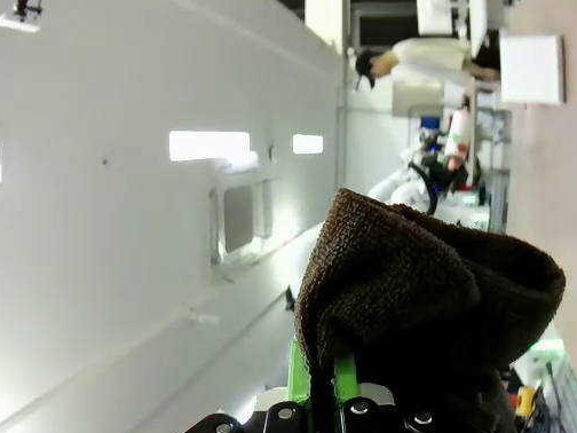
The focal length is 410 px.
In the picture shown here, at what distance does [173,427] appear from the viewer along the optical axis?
100.52 inches

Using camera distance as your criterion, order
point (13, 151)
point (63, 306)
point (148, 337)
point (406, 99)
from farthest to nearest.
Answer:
1. point (406, 99)
2. point (148, 337)
3. point (63, 306)
4. point (13, 151)

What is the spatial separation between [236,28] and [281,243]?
6.939 feet

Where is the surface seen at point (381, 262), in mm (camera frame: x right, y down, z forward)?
(27, 14, 121)

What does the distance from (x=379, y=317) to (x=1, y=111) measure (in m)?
1.993

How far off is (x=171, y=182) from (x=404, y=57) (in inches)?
66.65

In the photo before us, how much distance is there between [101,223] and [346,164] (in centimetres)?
439.3

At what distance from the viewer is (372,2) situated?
5774 millimetres

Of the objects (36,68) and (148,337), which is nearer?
(36,68)

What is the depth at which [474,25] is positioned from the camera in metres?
1.766

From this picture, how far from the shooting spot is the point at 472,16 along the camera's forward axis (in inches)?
70.08

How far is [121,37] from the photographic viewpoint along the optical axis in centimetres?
214.8

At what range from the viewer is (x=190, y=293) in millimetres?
2852

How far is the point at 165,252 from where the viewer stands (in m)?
2.611

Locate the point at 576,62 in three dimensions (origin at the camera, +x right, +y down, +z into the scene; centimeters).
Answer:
(38.7, -21.6, 44.5)

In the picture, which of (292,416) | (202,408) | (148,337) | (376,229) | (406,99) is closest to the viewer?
(292,416)

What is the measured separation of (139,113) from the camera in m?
2.354

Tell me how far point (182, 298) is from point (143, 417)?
2.802ft

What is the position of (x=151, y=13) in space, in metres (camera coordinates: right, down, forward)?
(-0.874, -1.294, 2.346)

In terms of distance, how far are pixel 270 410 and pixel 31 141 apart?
6.701ft

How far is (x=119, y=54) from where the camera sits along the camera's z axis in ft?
7.058

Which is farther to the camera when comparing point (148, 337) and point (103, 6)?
point (148, 337)

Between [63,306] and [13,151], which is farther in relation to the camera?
[63,306]
